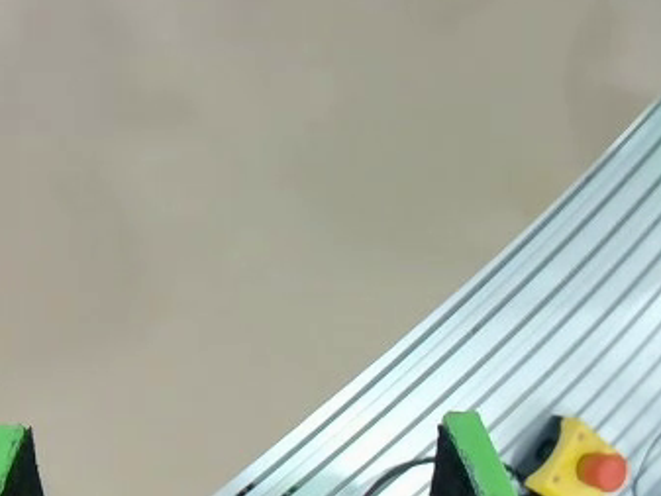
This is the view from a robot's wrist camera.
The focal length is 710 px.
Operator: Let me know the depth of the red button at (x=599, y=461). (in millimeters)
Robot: It's roughly 624mm from the lens.
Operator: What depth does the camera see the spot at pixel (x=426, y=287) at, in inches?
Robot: 21.4in or so.
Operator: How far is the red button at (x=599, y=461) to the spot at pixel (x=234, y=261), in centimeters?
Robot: The distance is about 39.2cm.
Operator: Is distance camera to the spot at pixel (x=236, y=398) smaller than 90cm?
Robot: yes
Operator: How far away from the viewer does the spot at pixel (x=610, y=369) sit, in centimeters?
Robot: Estimated at 72.1cm.
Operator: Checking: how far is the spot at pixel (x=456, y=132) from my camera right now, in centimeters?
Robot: About 54.5cm.
